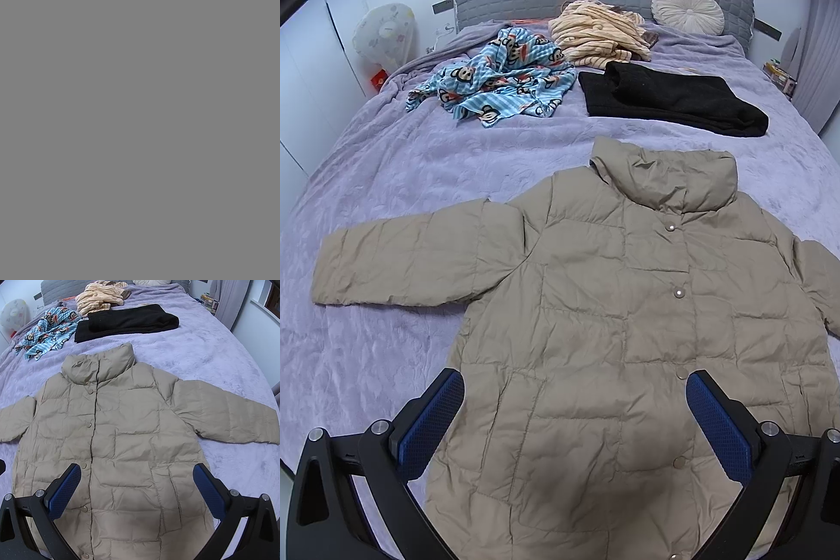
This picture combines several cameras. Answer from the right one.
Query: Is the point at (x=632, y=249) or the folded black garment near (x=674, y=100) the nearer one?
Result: point at (x=632, y=249)
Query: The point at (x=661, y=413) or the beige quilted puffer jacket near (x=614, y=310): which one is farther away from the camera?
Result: beige quilted puffer jacket near (x=614, y=310)
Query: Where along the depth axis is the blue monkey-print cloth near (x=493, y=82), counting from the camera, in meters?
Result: 0.549
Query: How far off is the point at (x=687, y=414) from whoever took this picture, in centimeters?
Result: 24.3
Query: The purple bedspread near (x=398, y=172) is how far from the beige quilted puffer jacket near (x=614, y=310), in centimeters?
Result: 55.2
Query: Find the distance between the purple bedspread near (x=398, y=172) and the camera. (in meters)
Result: 0.495
